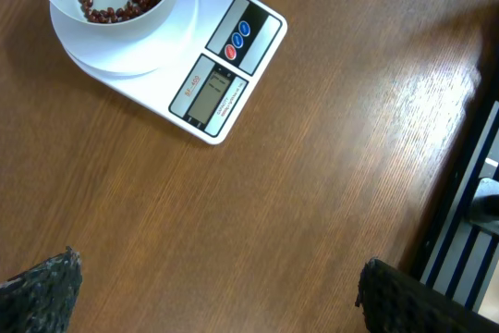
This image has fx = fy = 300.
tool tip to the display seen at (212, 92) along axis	0.231m
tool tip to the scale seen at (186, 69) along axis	0.238m
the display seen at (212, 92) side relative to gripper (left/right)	Left
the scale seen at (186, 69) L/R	Left
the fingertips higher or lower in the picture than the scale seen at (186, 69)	Lower
